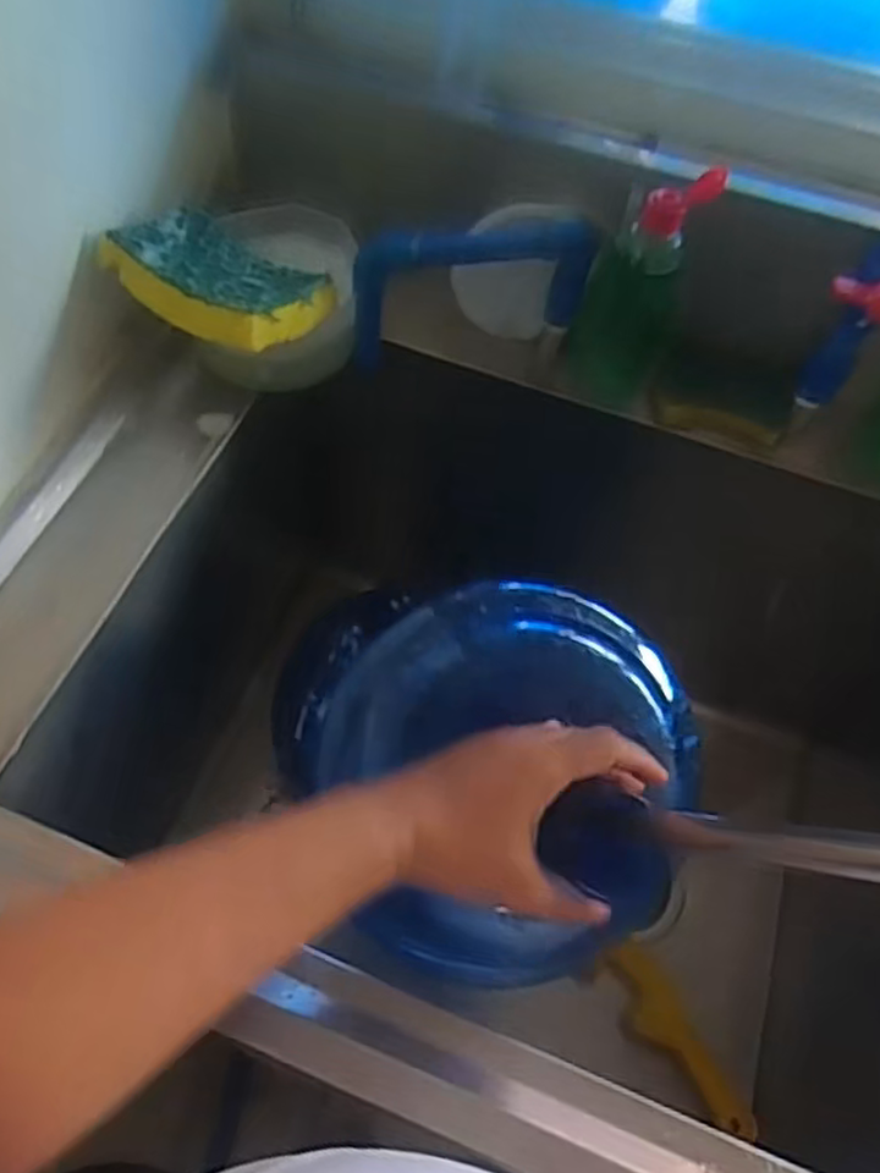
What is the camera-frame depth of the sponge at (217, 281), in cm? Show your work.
Edges: (108, 230), (312, 331)
Actual span across the line of sight ≈ 16.0 cm
Span in pixels = √((312 - 108)² + (331 - 230)²) = 228 px
Focal length ≈ 840 px
Depth = focal length · actual span / span in pixels = 840 · 16.0 / 228 = 58.9 cm
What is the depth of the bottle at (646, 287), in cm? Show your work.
Edges: (709, 168), (613, 409)
Actual span across the line of sight ≈ 19.6 cm
Span in pixels = √((709 - 613)² + (409 - 168)²) = 259 px
Depth = focal length · actual span / span in pixels = 840 · 19.6 / 259 = 63.6 cm
